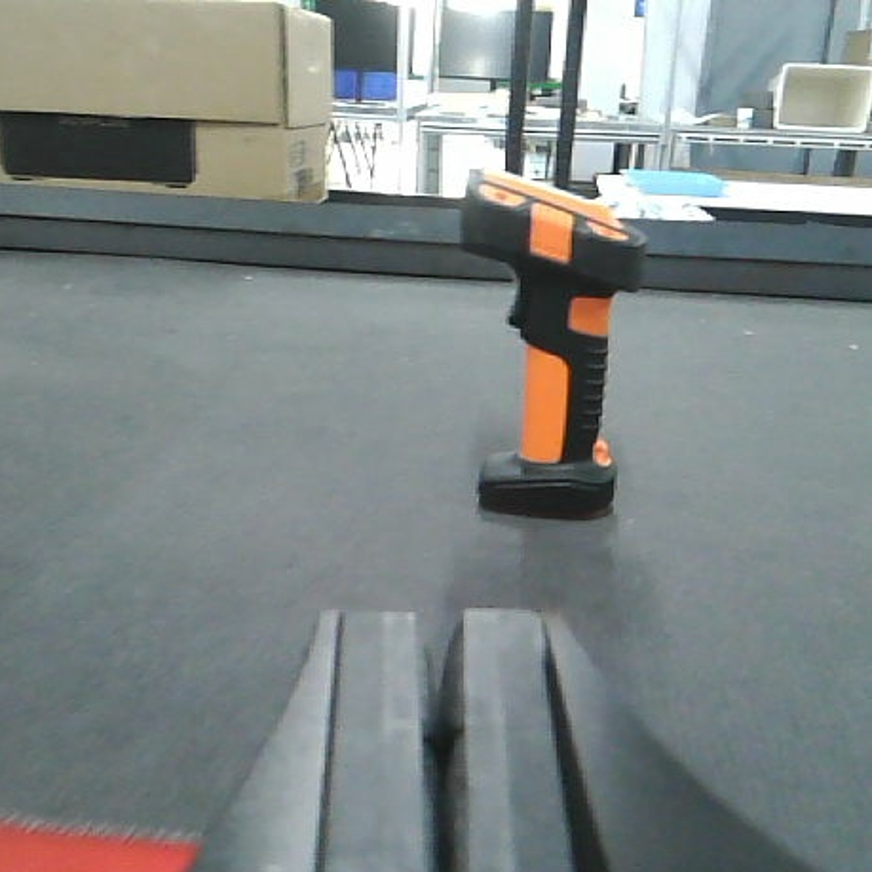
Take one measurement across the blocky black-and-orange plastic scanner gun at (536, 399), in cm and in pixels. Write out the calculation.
True size ≈ 17.9 cm
Opposite edges: (525, 514), (557, 191)
Size in the image = √((557 − 525)² + (514 − 191)²) = 325 px
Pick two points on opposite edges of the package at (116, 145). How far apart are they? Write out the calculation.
True size ≈ 8.4 cm
Opposite edges: (115, 189), (118, 118)
Size in the image = √((118 − 115)² + (189 − 118)²) = 71 px
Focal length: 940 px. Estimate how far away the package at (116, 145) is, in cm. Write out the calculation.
Distance from the camera = focal length × true size / size in the image = 940 × 8.4 / 71 = 111.2 cm
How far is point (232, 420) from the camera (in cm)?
66.2
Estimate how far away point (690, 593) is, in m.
0.459
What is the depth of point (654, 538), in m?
0.511
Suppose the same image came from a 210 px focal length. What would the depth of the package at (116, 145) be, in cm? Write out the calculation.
Distance from the camera = focal length × true size / size in the image = 210 × 8.4 / 71 = 24.8 cm
